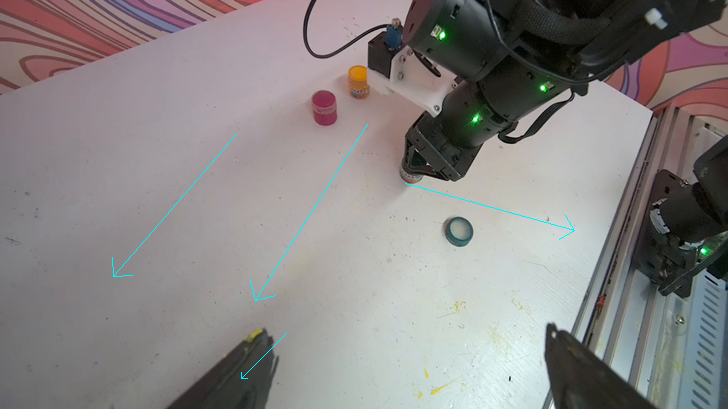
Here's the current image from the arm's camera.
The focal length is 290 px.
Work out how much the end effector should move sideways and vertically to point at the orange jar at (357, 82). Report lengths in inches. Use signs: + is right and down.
-2.9, -0.9
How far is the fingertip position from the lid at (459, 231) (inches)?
10.5
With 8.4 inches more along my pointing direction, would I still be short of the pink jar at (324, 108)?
Yes
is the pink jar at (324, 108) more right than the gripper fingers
No
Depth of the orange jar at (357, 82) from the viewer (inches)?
16.8
